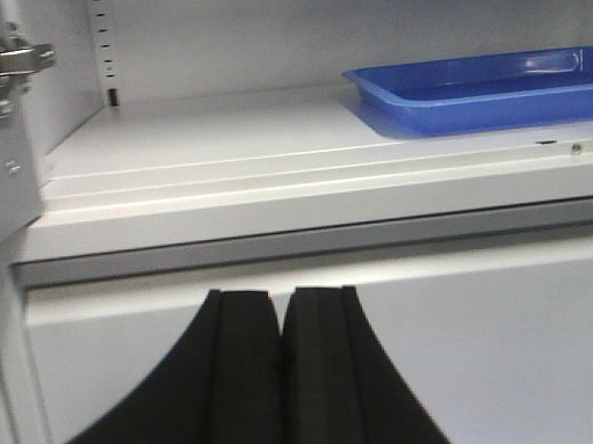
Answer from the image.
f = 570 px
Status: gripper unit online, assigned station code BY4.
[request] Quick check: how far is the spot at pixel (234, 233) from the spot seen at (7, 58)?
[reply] 178 mm
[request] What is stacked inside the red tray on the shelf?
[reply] The tray is blue, not red.
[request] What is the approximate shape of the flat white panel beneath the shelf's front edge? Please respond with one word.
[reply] Rectangular
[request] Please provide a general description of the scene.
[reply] The photograph shows a white shelf or cabinet-like structure with a blue tray resting on its upper surface at the right. A grey strip runs beneath the shelf's front edge, with a plain pale panel below it. Two dark gripper fingers extend into view from the bottom of the image.
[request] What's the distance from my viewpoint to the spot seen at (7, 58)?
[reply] 337 mm
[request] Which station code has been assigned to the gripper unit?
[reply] The assigned station code is BY4.
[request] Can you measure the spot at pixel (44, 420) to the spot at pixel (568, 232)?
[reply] 404 mm
